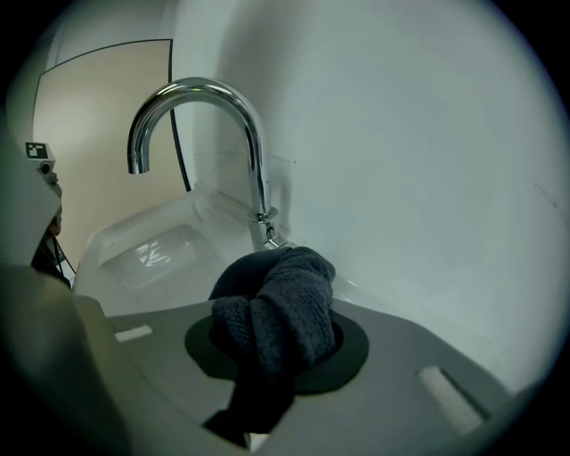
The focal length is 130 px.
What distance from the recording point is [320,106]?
0.127m

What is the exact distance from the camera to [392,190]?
117 mm

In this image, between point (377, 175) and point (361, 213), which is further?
point (361, 213)

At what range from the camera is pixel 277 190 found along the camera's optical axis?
240 millimetres

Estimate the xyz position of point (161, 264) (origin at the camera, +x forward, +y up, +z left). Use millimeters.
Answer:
(317, -119, 362)

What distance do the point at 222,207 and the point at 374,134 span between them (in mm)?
410

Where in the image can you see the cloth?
[278, 307]

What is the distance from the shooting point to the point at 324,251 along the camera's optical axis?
0.715 feet

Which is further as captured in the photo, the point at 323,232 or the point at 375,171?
the point at 323,232

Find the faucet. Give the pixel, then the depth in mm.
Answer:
(233, 111), 97 mm

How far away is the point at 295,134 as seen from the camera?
0.550ft

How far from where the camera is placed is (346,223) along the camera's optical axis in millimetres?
173

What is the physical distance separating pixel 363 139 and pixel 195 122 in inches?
22.15

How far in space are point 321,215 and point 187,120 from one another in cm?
68.8

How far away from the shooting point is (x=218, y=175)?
1.273 ft

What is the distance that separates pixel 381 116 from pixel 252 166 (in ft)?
0.475

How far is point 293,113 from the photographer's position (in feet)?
0.504

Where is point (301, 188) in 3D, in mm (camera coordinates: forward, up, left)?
(202, 57, -31)

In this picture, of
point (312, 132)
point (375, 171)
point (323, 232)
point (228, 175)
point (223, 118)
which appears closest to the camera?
point (375, 171)
